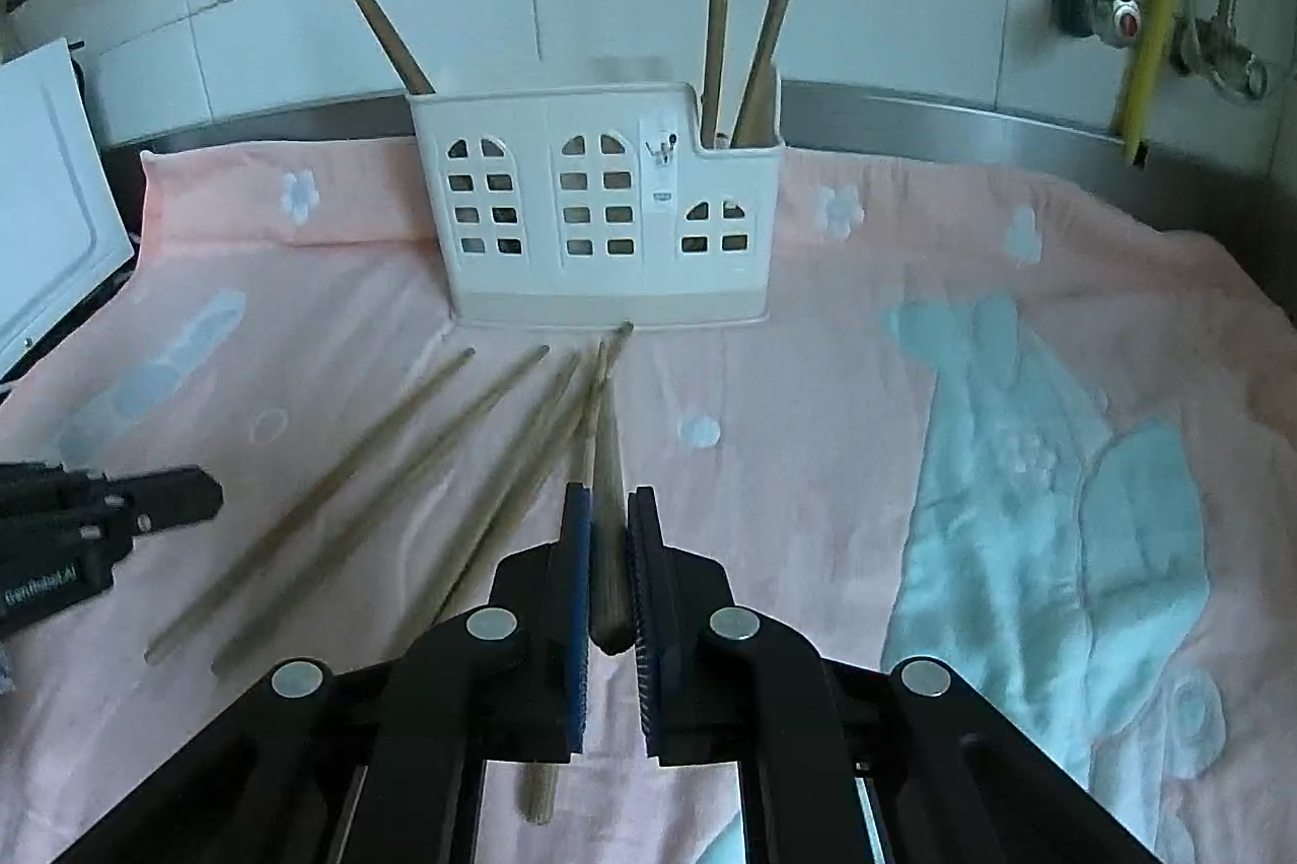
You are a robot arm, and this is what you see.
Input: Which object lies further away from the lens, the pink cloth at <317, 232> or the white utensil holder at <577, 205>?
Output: I'd go with the pink cloth.
